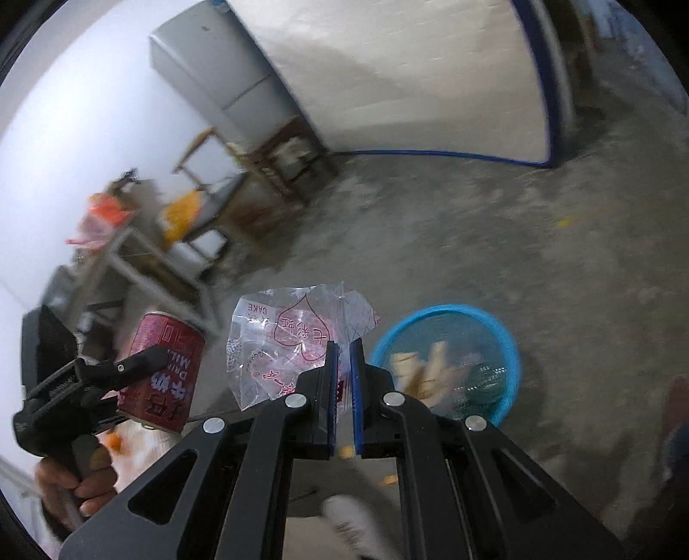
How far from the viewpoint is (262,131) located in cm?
150.5

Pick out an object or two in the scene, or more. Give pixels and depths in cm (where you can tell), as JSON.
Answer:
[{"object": "floor", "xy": [560, 267], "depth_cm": 49.8}, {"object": "blue basket", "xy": [448, 366]}, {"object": "clear wrapper", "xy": [297, 336]}]

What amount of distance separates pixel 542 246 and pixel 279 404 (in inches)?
29.53

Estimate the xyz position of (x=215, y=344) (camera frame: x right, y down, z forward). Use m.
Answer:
(-0.632, 0.295, 1.194)

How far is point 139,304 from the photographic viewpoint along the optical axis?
1.31 meters

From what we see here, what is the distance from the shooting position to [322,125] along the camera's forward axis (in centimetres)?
143.0

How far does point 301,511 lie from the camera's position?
50.8 cm

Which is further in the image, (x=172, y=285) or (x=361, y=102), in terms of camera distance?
(x=172, y=285)

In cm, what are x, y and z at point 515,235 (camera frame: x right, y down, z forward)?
(48.9, -14.1, 62.6)

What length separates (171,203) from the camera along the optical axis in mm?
1822

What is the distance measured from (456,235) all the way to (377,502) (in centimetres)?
75.7

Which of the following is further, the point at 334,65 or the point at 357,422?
the point at 334,65

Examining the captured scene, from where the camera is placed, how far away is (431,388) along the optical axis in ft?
1.25

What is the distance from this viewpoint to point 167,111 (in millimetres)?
1449

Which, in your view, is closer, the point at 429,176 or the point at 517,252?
the point at 517,252

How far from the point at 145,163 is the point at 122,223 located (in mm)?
991

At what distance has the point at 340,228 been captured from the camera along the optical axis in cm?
110.9

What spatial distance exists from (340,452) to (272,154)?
125.4cm
